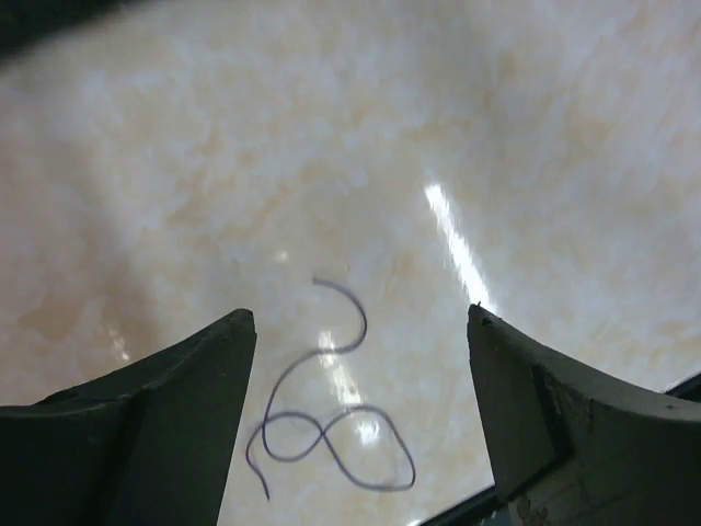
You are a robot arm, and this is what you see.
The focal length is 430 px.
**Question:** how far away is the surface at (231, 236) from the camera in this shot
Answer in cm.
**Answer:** The depth is 28.5 centimetres.

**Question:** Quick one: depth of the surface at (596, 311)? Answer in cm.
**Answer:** I'd say 32.1 centimetres.

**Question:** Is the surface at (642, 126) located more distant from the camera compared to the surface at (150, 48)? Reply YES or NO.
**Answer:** YES

